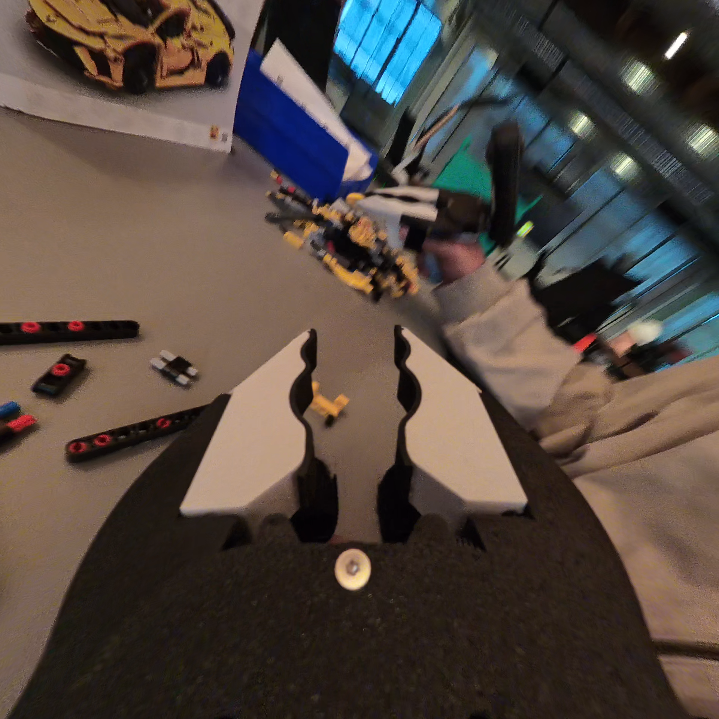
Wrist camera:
Need to know the nearer one: the spot at pixel (84, 103) or the spot at pixel (531, 7).
Answer:
The spot at pixel (84, 103).
How far into the scene is the spot at pixel (100, 88), counting from the camera?
Answer:
Approximately 275 millimetres.
Estimate the distance that separates the spot at pixel (293, 230) and the spot at pixel (540, 87).
Answer:
Approximately 6426 millimetres.
How far back from the lens is the spot at pixel (431, 212)?
Answer:
Approximately 355 millimetres.
From the camera, how far is the spot at pixel (293, 230)?
Answer:
Approximately 407 millimetres.
What is the distance between the spot at pixel (100, 88) and the spot at pixel (601, 342), measured point to point?
Answer:
Approximately 3796 millimetres.
In three-dimensional space, how far apart are the spot at pixel (431, 212) and the spot at pixel (531, 7)?
Answer:
Approximately 5679 millimetres.
The spot at pixel (540, 87) — depth?
Answer:
Approximately 4589 millimetres.
